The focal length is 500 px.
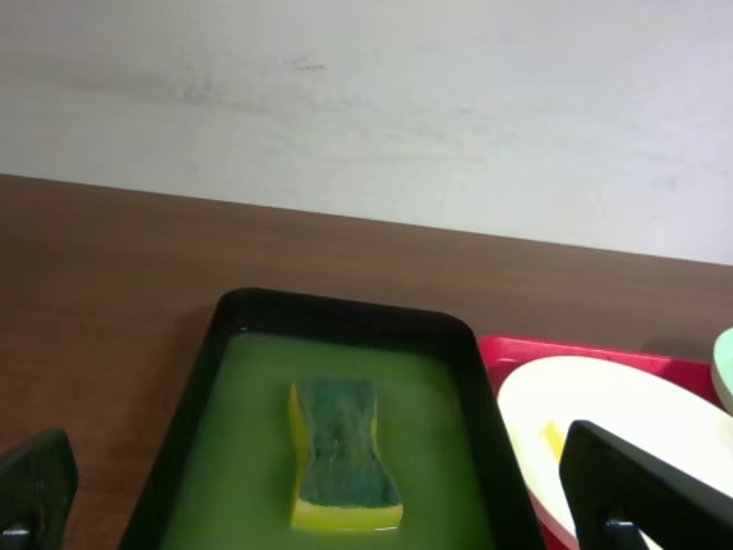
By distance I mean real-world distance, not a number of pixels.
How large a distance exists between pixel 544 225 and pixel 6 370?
59.4 cm

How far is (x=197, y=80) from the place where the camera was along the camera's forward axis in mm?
545

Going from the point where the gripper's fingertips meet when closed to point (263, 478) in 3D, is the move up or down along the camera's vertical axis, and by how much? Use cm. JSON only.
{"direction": "down", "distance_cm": 8.1}

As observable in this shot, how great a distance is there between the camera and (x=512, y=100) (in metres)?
0.575

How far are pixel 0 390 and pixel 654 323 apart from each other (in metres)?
0.569

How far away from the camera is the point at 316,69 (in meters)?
0.547

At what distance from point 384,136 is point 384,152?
0.018 meters

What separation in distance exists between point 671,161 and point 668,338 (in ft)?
0.796

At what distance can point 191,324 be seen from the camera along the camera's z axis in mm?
388

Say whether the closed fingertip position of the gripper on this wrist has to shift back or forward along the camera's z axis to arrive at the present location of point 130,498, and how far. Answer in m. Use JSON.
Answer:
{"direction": "forward", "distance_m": 0.158}

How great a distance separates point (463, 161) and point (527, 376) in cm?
31.7

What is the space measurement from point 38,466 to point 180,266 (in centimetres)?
40.3

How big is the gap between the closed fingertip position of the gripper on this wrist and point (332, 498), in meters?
0.173

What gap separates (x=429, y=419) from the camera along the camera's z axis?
34.0cm

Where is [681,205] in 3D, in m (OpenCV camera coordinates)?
(0.390, -0.087, 0.650)

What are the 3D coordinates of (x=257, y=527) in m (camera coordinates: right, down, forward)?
(-0.056, 0.130, 0.249)

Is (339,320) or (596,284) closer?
(339,320)

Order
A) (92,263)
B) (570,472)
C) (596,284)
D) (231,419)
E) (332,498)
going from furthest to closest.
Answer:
(596,284) → (92,263) → (231,419) → (332,498) → (570,472)

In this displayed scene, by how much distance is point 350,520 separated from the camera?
25.1 centimetres

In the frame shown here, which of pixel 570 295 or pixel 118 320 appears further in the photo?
pixel 570 295

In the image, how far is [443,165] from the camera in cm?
60.9

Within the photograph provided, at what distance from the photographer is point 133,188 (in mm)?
600

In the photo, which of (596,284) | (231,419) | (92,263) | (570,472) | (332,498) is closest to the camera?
(570,472)

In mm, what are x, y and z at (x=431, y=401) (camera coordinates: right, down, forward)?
(45, 89, 355)

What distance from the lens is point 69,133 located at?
56.3 centimetres

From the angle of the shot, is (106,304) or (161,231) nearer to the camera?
(106,304)

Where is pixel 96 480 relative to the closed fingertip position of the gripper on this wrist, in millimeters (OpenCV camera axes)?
(-137, 78, 162)
